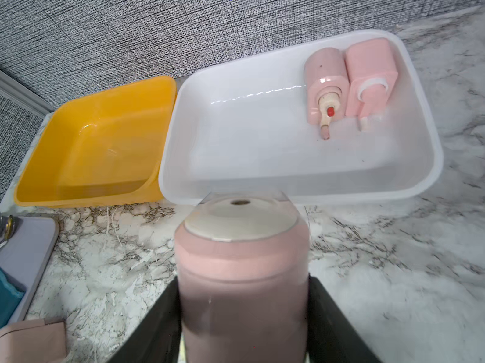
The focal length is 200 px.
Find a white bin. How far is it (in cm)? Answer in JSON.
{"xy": [243, 142], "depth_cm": 37.8}
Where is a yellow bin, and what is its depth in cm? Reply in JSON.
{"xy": [95, 160], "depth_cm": 49.2}
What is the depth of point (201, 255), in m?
0.07
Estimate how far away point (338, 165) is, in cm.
31.1
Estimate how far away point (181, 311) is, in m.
0.08
